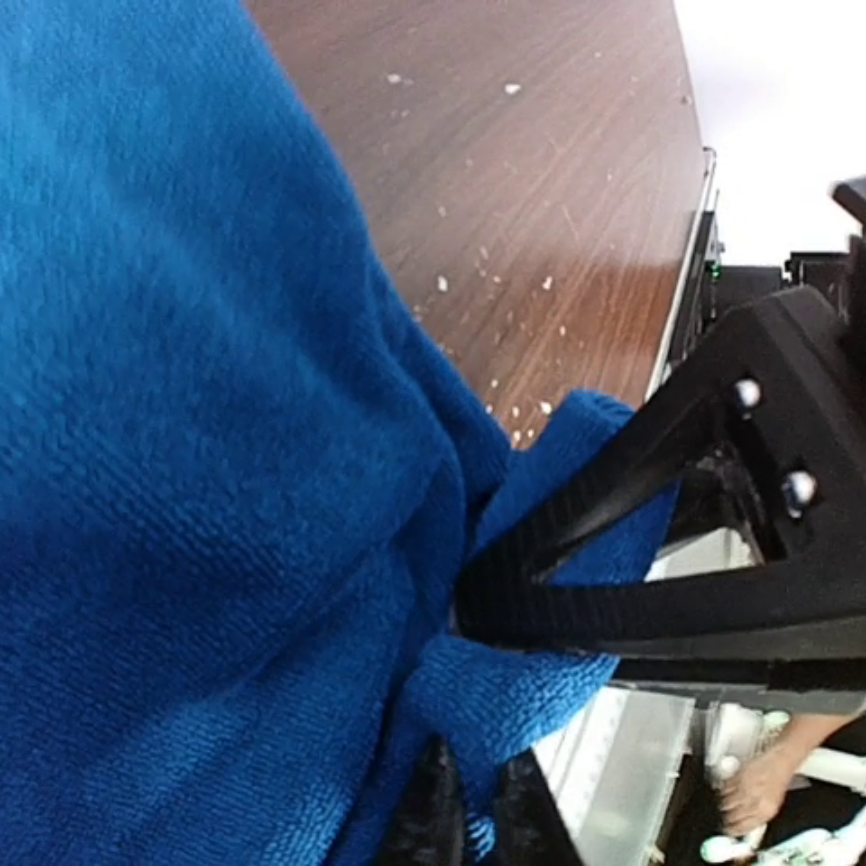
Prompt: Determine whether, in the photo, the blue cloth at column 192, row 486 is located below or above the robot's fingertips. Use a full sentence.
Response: The blue cloth at column 192, row 486 appears above the robot's fingertips in the photo.

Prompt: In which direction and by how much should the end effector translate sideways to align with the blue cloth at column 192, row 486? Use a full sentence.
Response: The horizontal offset in the image from the tool tip to the blue cloth at column 192, row 486 is 3.7cm left.

